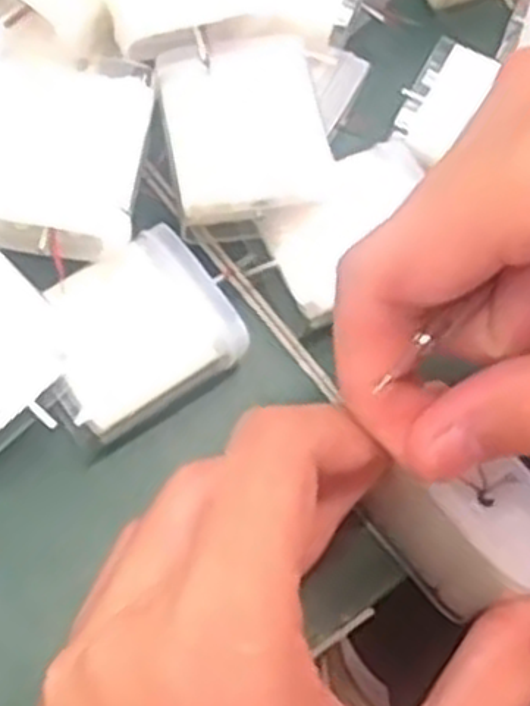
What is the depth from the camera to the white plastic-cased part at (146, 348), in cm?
27.6
